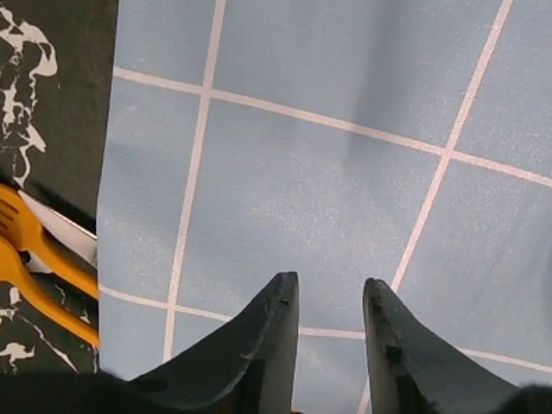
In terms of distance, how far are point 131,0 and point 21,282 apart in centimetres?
11.9

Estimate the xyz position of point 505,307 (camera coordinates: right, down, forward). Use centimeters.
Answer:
(9.1, 4.0, 20.7)

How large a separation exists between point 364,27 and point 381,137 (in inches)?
1.43

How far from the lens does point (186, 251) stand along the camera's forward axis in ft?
0.702

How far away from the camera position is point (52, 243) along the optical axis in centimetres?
22.1

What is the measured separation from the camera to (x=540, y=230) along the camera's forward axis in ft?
0.619

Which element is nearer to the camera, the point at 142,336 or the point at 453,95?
the point at 453,95

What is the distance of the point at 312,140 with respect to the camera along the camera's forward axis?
186 mm

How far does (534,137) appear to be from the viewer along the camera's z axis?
174mm

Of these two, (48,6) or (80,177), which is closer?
(48,6)

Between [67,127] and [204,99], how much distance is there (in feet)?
0.166

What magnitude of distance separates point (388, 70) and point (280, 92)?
1.40 inches

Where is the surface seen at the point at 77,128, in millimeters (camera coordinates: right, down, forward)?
(-68, -27, 198)

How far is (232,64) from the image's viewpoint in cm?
17.8

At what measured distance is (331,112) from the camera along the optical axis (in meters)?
0.180

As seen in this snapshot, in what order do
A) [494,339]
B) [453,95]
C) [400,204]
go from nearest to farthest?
1. [453,95]
2. [400,204]
3. [494,339]

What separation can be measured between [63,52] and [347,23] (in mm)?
93

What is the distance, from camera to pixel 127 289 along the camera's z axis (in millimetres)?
225

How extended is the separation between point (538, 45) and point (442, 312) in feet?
0.351

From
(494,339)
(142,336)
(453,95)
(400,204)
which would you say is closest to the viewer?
(453,95)

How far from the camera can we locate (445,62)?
0.167 meters

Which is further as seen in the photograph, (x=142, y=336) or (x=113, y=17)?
(x=142, y=336)

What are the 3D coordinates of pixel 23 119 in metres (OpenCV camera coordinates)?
(-0.087, -0.030, 0.199)
